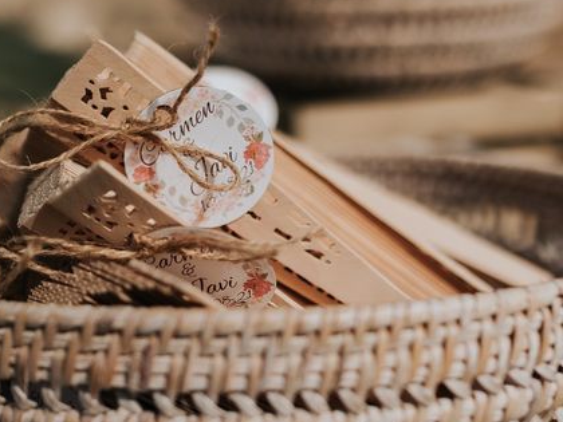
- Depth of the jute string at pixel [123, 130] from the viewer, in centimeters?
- The depth is 47 cm.
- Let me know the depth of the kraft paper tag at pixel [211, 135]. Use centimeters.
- Roughly 47 cm from the viewpoint.
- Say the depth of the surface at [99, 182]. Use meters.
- Roughly 0.45 m.
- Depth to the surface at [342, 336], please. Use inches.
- Close to 17 in.
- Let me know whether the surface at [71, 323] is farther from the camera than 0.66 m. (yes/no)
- No.
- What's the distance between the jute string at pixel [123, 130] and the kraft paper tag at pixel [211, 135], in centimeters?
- Roughly 3 cm.
